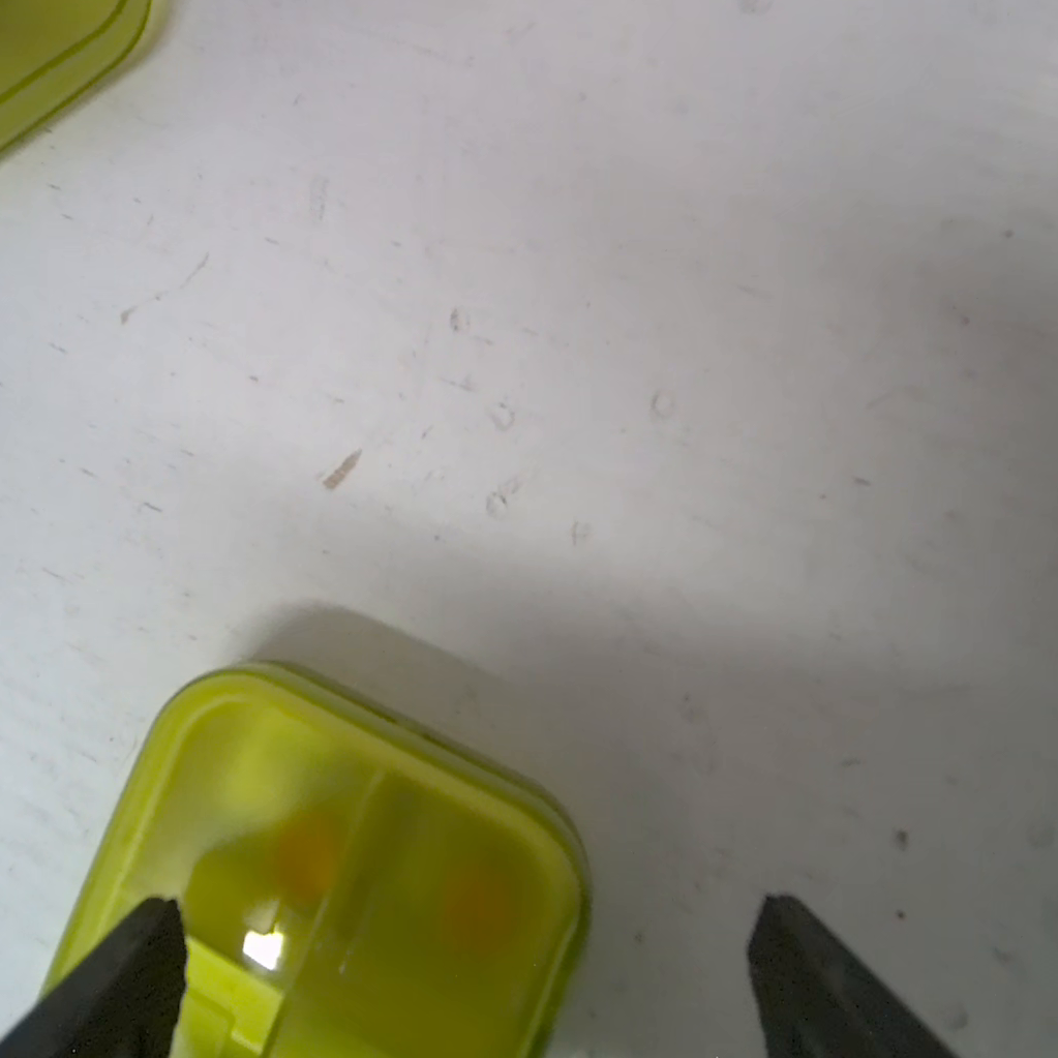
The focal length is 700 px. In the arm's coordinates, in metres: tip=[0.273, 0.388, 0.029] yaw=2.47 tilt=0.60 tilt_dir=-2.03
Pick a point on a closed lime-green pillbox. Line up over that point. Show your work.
Closed lime-green pillbox: at (345, 925)
Spot straight below the gripper: (478, 930)
Offset right in the image: about -0.019 m
Offset up in the image: about 0.000 m
Image right, in the arm's axes = (cos(yaw), sin(yaw)) = (cos(2.47), sin(2.47)) = (-0.783, 0.622)
Image up, in the arm's axes = (-sin(yaw), cos(yaw)) = (-0.622, -0.783)
Move = offset right * image right + offset up * image up = -0.019 * (-0.783, 0.622) + 0.000 * (-0.622, -0.783) = (0.015, -0.012) m
New position = tip + move = (0.273, 0.388) + (0.015, -0.012) = (0.288, 0.376) m
Distance to move = sqrt(0.015^2 + (-0.012)^2) = 0.019 m
Lined up to begin with (within 0.02 m)? 0.019 < 0.02, so yes
